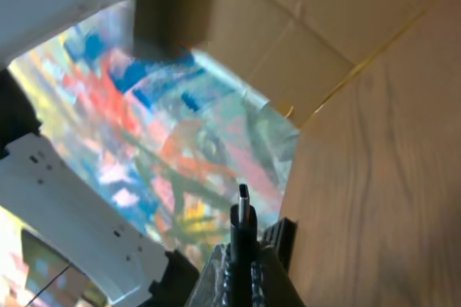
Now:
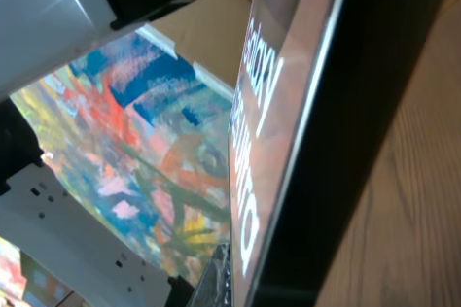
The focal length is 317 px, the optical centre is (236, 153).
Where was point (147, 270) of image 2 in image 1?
[144, 242]
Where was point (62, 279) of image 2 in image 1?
[60, 249]
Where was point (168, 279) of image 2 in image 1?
[165, 252]
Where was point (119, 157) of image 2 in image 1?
[118, 144]
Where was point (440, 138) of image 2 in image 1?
[439, 113]
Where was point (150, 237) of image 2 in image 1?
[150, 225]
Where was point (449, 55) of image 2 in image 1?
[451, 33]
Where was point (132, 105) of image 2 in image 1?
[131, 91]
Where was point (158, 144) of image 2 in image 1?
[157, 130]
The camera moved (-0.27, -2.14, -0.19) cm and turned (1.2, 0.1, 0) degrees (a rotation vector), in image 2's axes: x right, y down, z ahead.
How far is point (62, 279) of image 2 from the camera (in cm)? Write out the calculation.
Same point in image 1: (60, 249)
Lens distortion: small
Without the rotation = (60, 249) rotated by (-1.2, -0.1, 0) degrees = (58, 256)
Parallax in y = 256 - 279 = -23 px
Pixels from centre = 256 - 153 = 103 px
Depth = (focal length * move down - pixels from centre * move ahead) / parallax = (317 * (-2.14) - 103 * (-0.19)) / (-23) = (-678.38 - (-19.57)) / (-23) = -658.81 / (-23) = 28.6 cm
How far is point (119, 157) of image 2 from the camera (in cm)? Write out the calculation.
Same point in image 1: (118, 144)
Lens distortion: small
Without the rotation = (118, 144) rotated by (-1.2, -0.1, 0) degrees = (117, 151)
Parallax in y = 151 - 157 = -6 px, too small to triangulate
Estimated depth: about 114.3 cm
